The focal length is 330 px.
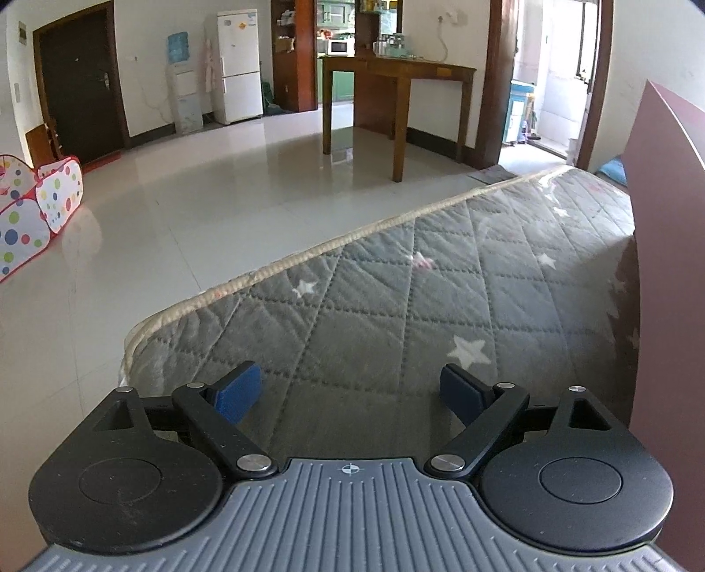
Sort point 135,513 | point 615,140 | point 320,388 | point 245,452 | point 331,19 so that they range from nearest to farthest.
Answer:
1. point 135,513
2. point 245,452
3. point 320,388
4. point 615,140
5. point 331,19

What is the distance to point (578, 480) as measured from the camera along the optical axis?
4.7 cm

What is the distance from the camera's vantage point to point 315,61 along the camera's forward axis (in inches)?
133.07

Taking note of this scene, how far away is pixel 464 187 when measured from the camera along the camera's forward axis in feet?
6.656

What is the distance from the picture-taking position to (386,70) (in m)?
1.646

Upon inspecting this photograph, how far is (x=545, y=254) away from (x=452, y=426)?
0.192m

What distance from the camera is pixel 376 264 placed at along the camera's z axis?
0.238 meters

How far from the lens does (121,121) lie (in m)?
3.010

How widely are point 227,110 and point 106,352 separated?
3.480m

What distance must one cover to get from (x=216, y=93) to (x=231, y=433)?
4469 millimetres

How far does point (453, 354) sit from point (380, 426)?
60mm

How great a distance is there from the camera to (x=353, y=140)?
2750 mm

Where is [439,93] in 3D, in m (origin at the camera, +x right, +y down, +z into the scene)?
(0.687, -1.569, 2.193)

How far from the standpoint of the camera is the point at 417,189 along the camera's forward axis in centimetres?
196.5

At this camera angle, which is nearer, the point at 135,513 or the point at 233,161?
the point at 135,513

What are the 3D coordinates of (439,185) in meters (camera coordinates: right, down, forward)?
(0.570, -0.710, 2.028)

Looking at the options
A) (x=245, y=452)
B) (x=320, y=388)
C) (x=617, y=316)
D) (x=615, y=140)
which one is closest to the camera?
(x=245, y=452)

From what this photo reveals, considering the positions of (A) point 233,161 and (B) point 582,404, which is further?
(A) point 233,161

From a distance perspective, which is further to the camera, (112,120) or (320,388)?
(112,120)

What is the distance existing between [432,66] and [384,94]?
1106mm

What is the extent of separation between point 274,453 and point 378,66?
2131mm

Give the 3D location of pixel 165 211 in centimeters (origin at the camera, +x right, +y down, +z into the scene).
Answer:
(-115.3, -51.9, 179.2)

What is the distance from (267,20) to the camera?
3.244m
